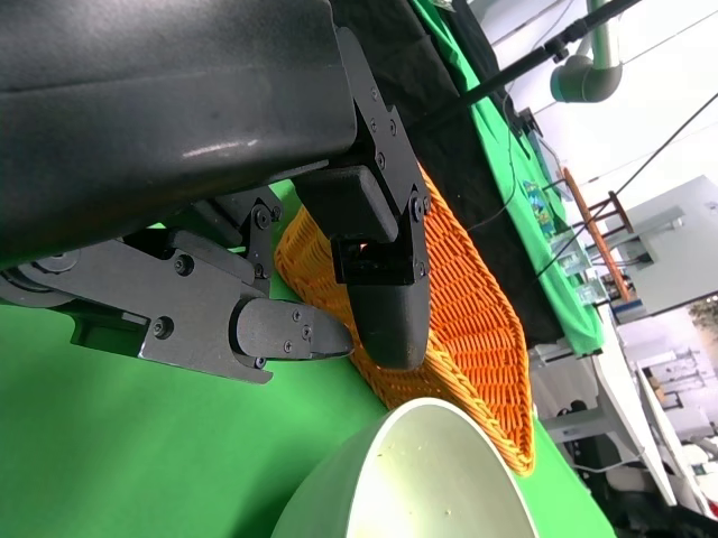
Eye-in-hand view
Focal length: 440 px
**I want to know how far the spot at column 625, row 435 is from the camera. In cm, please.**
120.6 cm.

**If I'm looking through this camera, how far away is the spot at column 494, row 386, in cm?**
43.2 cm.

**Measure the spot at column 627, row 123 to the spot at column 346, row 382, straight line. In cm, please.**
195.9 cm.

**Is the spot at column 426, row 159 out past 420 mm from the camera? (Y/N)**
Y.

